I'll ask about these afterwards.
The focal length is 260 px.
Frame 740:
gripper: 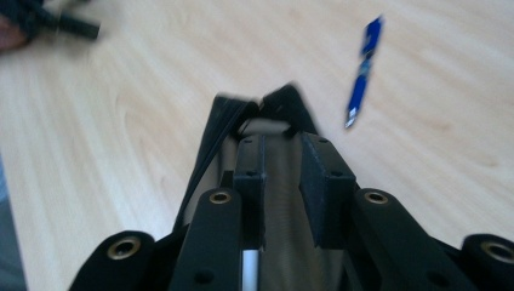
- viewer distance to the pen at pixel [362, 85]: 24.5 centimetres
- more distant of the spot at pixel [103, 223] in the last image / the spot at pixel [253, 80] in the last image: The spot at pixel [253, 80] in the last image
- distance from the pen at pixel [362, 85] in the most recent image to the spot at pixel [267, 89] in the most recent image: 9.1 centimetres
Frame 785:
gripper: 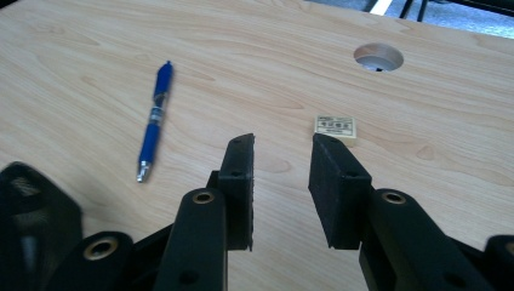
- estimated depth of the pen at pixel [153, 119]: 23.1 centimetres
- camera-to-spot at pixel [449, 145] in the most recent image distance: 20.6 centimetres
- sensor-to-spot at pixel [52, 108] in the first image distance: 28.6 centimetres
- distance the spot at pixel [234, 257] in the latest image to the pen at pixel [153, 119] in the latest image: 13.7 centimetres
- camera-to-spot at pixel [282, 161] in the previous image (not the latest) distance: 22.7 centimetres
